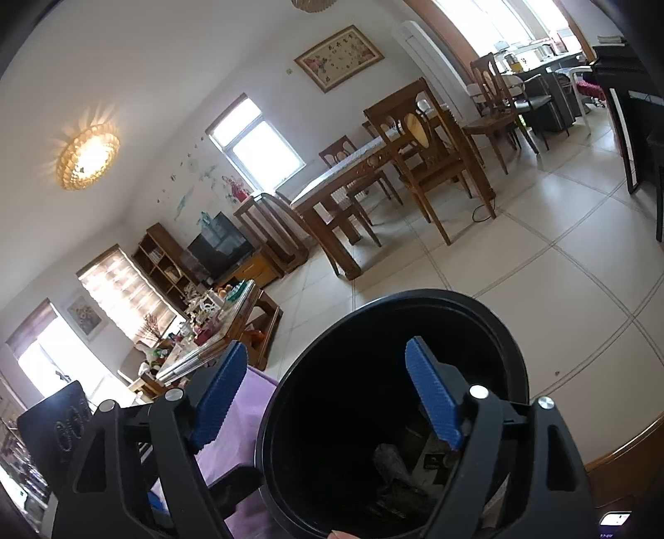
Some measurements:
In camera coordinates, the spot at pixel (195, 410) has a depth of 0.07 m.
Comparing the spot at pixel (434, 115) with the spot at pixel (339, 248), the object at greater depth is the spot at pixel (339, 248).
The z-distance from the camera to the spot at pixel (513, 229) is 1.28 m.
